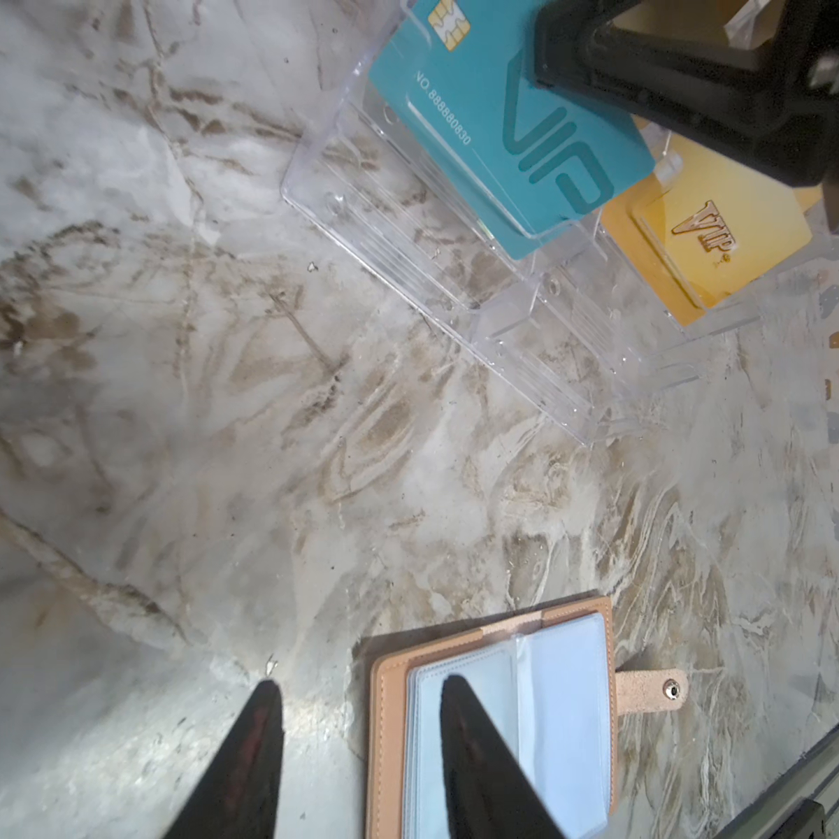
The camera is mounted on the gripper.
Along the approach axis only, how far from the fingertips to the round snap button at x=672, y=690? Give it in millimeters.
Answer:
118 mm
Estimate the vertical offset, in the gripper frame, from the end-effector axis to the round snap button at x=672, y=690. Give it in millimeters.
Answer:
down 153 mm
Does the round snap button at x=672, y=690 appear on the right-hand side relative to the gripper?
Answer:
yes
